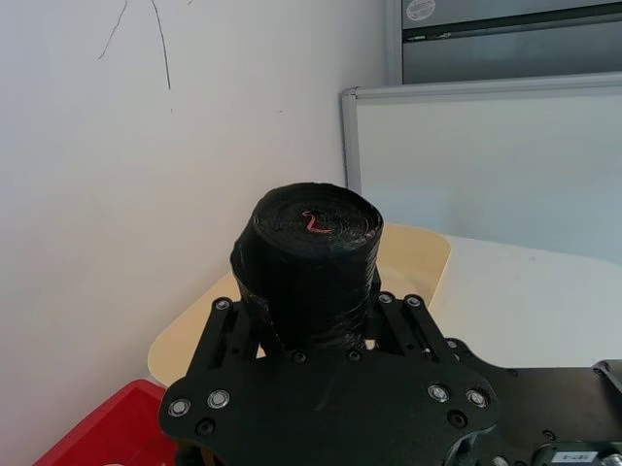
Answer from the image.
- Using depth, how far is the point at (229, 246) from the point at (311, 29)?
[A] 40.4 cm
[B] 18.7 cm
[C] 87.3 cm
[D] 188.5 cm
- [A] 40.4 cm
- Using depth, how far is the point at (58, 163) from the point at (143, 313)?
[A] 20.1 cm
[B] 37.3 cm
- [A] 20.1 cm
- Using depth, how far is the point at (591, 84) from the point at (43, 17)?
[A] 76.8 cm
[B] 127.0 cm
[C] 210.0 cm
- [A] 76.8 cm
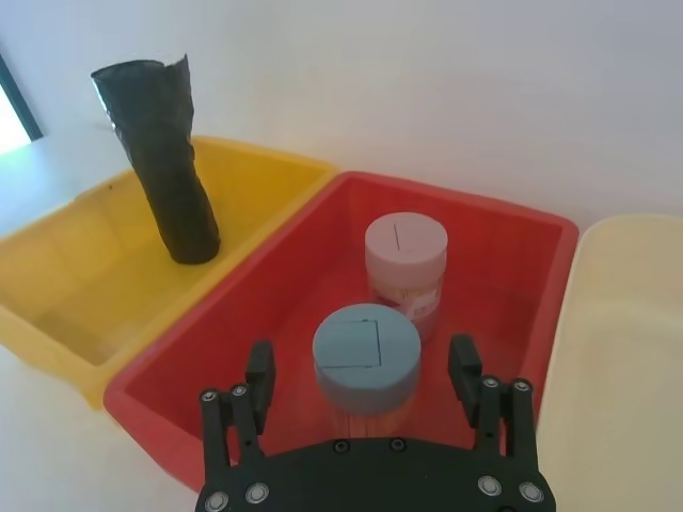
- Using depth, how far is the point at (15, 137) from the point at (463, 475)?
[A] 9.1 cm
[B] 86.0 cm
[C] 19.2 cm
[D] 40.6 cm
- [B] 86.0 cm
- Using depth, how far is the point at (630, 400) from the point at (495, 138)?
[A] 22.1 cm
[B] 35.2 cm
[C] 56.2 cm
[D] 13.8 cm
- [A] 22.1 cm
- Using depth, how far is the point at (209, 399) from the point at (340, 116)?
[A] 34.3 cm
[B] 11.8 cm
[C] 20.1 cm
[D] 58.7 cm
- [A] 34.3 cm
